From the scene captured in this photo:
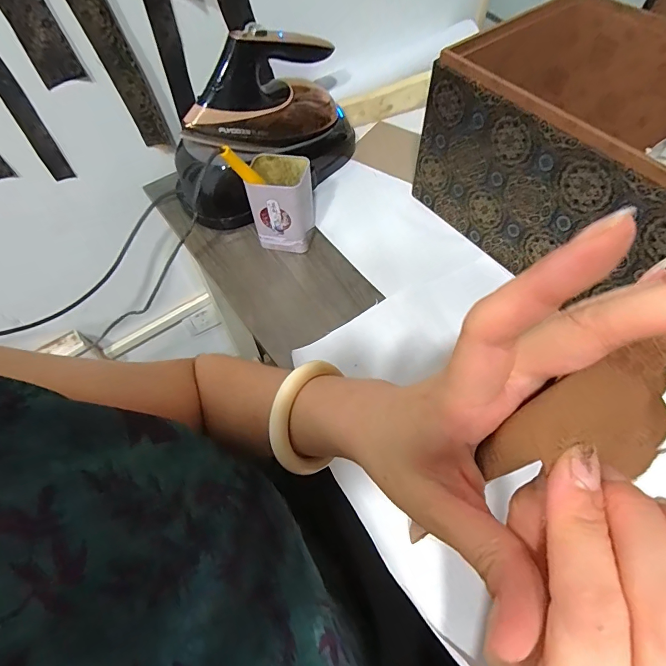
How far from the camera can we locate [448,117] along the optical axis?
0.494m

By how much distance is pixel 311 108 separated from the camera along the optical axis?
0.587 meters

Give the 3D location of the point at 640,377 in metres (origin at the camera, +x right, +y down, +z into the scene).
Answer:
(0.105, 0.015, 0.139)

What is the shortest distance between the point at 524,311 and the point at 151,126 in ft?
2.009

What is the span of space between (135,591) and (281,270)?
439 millimetres

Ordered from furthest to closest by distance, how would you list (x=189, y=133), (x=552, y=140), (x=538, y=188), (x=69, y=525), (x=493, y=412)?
(x=189, y=133), (x=538, y=188), (x=552, y=140), (x=69, y=525), (x=493, y=412)

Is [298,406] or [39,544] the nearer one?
[39,544]

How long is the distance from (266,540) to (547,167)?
17.32 inches

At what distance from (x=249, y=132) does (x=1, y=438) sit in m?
0.462

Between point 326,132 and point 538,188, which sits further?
point 326,132

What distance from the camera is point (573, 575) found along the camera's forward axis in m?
0.111

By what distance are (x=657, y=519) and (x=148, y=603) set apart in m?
0.200

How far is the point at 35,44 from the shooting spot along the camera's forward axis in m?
0.427

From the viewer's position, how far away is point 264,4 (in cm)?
57.7

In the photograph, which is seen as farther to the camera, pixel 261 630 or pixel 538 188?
pixel 538 188

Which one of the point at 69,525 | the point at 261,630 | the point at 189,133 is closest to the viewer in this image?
the point at 69,525

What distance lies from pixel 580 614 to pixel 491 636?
27 millimetres

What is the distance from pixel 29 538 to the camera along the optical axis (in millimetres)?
160

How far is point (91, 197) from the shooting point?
0.591m

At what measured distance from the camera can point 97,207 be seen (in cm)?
60.3

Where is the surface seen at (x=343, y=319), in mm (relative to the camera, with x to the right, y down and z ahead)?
(13, -17, 519)

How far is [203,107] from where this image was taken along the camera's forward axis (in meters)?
0.497

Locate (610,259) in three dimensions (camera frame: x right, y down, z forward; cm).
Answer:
(6.9, -1.8, 10.0)
